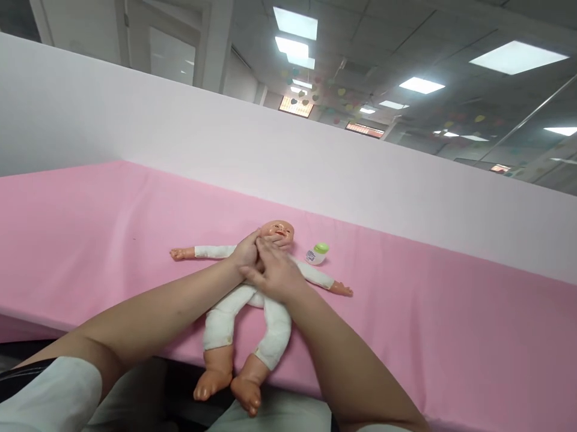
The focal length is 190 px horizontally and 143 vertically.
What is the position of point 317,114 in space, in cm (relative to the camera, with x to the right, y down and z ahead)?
(107.9, -518.5, 742.2)

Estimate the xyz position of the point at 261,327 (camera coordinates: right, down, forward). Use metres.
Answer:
(-0.056, 0.294, 0.366)

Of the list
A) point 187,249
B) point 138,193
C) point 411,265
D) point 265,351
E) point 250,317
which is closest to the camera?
point 265,351

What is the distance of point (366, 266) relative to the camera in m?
0.69

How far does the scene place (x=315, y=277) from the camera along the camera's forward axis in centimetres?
51.5

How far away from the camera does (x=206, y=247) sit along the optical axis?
478 millimetres

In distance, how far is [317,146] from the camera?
2.655ft

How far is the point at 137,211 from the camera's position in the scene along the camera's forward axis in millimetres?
561

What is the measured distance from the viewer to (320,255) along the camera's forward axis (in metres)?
0.59

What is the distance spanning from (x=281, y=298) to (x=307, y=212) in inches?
27.75

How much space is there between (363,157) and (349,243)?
19.24 inches

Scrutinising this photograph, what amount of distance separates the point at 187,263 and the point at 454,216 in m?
1.20

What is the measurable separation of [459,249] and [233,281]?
125.2 centimetres

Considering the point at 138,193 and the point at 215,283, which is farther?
the point at 138,193

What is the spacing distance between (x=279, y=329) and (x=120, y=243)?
456 millimetres

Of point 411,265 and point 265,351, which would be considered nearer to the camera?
point 265,351

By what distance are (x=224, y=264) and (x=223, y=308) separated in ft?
0.33

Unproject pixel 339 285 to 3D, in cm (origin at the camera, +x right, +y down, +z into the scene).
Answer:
(13.8, 25.6, 53.2)

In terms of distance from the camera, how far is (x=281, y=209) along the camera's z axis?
0.91 meters

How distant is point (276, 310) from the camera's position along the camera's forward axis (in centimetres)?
34.6

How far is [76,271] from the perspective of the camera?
34.8 centimetres

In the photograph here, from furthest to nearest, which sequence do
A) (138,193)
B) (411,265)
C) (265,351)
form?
(411,265)
(138,193)
(265,351)

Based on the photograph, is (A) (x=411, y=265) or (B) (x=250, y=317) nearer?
(B) (x=250, y=317)
